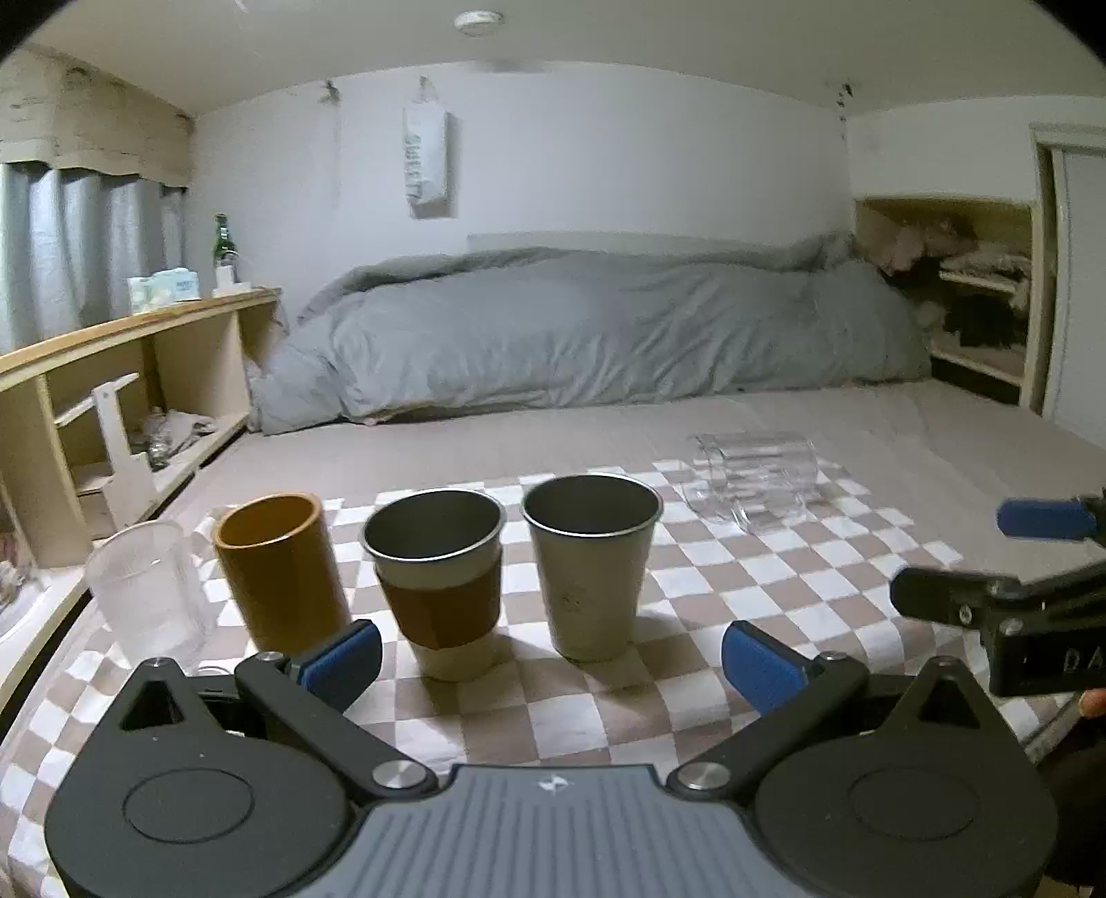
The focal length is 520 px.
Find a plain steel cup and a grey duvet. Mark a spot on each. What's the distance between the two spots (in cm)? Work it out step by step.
Plain steel cup: pixel (588, 564), depth ≈ 28.4 cm
Grey duvet: pixel (588, 339), depth ≈ 114.6 cm
Gap across the image ≈ 41.6 cm
Depth gap = 114.6 − 28.4 = 86.2 cm
Total distance = √(gap across the image² + depth gap²) = √(41.6² + 86.2²) = 95.7 cm
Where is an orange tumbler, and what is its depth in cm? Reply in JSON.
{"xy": [279, 564], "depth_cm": 24.8}
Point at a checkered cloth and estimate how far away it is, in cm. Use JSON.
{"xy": [691, 593], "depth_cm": 38.7}
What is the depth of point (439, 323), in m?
1.098
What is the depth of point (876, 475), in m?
0.750
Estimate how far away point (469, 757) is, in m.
0.262
